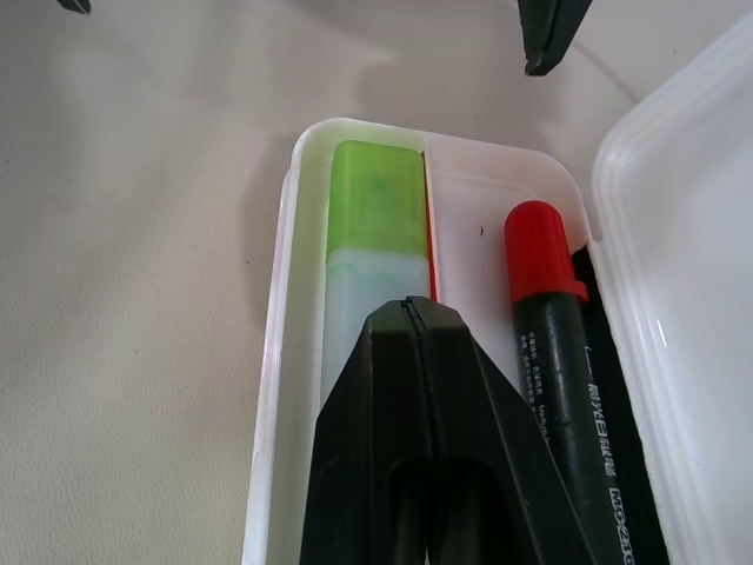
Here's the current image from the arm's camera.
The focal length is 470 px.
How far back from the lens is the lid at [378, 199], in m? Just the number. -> 0.121
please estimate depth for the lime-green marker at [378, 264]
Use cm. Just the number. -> 11.2
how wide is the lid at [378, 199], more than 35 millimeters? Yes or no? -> no
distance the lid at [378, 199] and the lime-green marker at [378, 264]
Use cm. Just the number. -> 1.9
